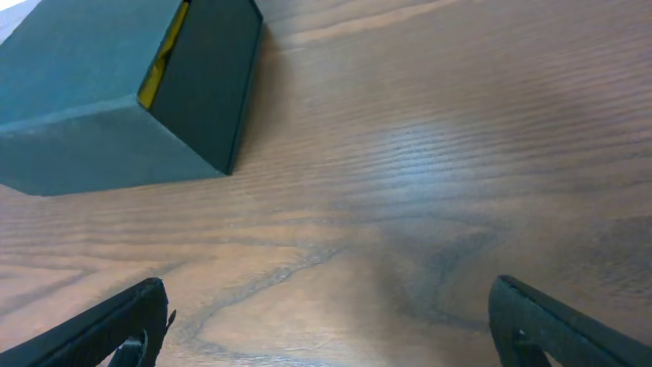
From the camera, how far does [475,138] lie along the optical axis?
0.200m

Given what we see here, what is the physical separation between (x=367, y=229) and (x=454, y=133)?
8.2 centimetres

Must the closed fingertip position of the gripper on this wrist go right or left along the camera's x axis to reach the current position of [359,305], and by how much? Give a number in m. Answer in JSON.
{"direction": "right", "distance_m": 0.020}

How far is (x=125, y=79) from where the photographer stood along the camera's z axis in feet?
0.601

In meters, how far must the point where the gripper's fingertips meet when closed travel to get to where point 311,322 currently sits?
0.096

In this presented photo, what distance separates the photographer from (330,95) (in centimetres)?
25.4

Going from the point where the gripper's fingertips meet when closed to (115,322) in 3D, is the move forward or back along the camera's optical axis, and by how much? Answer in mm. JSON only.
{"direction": "back", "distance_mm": 22}

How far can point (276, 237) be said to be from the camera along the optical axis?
213mm

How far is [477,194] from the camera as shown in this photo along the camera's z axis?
185 millimetres

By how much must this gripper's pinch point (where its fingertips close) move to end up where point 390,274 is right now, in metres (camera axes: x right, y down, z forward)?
(0.037, 0.015, 0.085)

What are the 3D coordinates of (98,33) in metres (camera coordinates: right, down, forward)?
(-0.153, -0.101, 0.223)

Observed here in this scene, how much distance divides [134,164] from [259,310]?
0.452 ft

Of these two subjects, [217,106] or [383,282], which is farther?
[217,106]

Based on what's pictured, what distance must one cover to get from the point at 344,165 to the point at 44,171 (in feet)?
0.764

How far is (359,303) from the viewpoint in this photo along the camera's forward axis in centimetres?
17.8

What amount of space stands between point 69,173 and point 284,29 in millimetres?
219

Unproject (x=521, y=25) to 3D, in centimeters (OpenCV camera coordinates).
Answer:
(13.7, -10.8, 22.7)

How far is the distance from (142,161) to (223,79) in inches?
3.28

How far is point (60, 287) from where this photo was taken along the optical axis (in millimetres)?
251

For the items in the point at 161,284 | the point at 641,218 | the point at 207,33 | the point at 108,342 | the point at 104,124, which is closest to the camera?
the point at 108,342

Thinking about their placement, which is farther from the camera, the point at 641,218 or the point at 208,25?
the point at 208,25

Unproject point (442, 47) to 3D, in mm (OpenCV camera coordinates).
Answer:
(87, -98, 240)

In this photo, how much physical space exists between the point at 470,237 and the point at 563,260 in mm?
42

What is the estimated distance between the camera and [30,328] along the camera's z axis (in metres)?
0.242

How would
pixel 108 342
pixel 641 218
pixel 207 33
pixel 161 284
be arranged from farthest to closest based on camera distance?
pixel 207 33
pixel 641 218
pixel 161 284
pixel 108 342

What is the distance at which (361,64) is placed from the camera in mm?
258

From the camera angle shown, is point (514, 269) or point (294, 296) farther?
point (294, 296)
